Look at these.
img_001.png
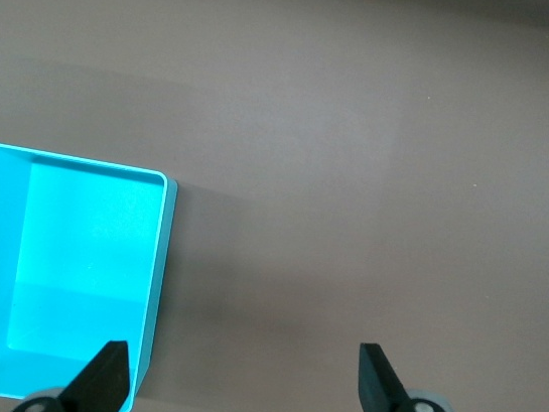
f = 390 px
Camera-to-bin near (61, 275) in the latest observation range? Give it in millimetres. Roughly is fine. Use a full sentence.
The camera is separated from the bin near (61, 275) in the latest observation by 591 millimeters.

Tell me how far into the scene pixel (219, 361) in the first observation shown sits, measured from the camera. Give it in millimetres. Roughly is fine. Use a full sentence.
The distance between the lens and pixel (219, 361) in the first observation shown is 605 millimeters.

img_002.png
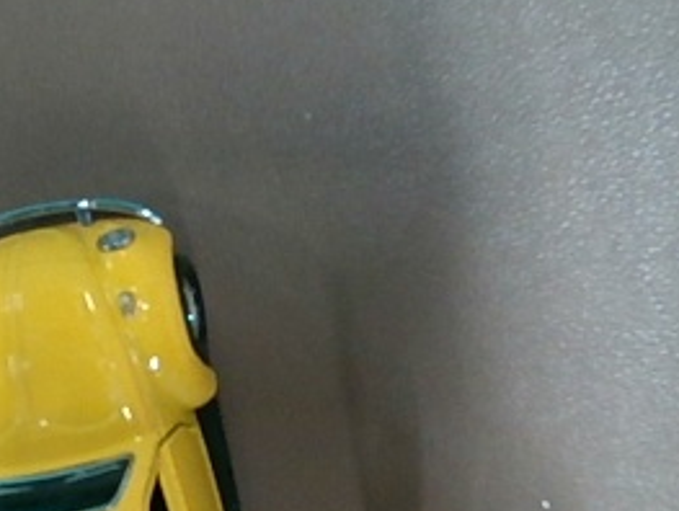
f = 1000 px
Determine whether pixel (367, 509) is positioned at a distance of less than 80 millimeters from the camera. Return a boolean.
False

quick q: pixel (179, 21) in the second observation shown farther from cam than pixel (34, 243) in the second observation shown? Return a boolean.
True

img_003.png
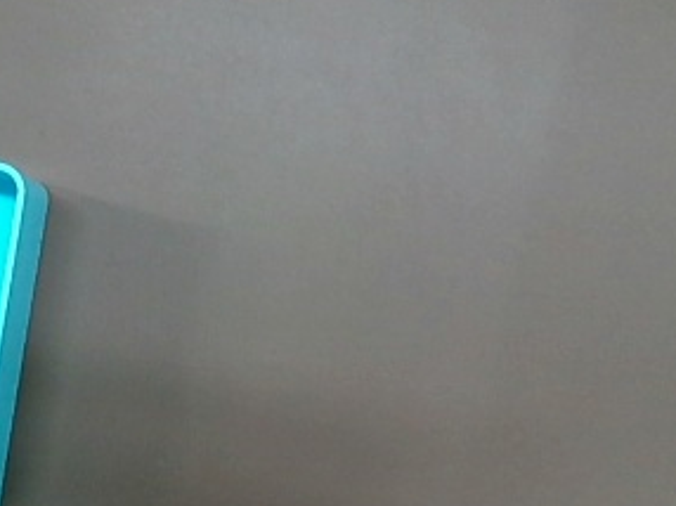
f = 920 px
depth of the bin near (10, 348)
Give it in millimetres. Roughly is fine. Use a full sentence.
The z-distance from the camera to the bin near (10, 348) is 526 millimeters.

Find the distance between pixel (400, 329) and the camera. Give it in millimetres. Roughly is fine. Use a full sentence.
From the lens, pixel (400, 329) is about 604 millimeters away.

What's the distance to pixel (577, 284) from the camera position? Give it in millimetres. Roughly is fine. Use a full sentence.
Looking through the camera, pixel (577, 284) is about 613 millimeters away.

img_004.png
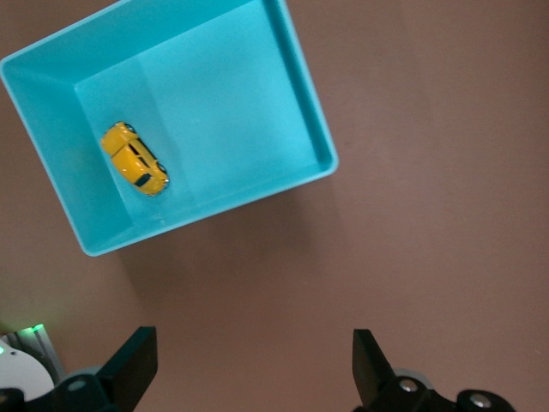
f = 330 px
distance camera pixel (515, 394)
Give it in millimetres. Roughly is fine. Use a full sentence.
The camera sees pixel (515, 394) at a depth of 477 millimeters.

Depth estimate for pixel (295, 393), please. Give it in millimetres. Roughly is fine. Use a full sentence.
The distance from the camera to pixel (295, 393) is 521 millimeters.

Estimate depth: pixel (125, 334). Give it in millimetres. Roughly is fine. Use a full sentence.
Along the camera's viewing axis, pixel (125, 334) is 538 millimeters out.

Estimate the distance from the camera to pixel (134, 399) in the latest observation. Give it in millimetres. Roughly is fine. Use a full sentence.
The camera's distance to pixel (134, 399) in the latest observation comes out to 127 millimeters.

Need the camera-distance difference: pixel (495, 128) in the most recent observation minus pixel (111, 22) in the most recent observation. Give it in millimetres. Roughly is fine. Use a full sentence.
The difference in camera distance, pixel (495, 128) in the most recent observation minus pixel (111, 22) in the most recent observation, is 56 millimeters.

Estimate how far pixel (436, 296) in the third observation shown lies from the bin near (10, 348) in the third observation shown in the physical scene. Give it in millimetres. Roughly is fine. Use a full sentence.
The 3D distance between the bin near (10, 348) in the third observation shown and pixel (436, 296) in the third observation shown comes to 269 millimeters.

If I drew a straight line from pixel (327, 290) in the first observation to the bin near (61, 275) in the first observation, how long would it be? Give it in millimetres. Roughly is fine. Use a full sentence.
A straight line from pixel (327, 290) in the first observation to the bin near (61, 275) in the first observation would be 409 millimeters long.

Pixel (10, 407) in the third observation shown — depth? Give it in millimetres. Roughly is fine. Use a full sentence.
Judging by eye, pixel (10, 407) in the third observation shown is 565 millimeters from the camera.

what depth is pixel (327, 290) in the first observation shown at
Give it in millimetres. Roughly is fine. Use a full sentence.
Along the camera's viewing axis, pixel (327, 290) in the first observation shown is 603 millimeters out.

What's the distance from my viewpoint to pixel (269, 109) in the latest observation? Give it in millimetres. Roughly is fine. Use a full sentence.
The estimated depth of pixel (269, 109) in the latest observation from the camera is 440 millimeters.

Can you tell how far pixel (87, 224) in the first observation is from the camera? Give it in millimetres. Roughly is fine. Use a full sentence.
Relative to the camera, pixel (87, 224) in the first observation sits at a depth of 588 millimeters.

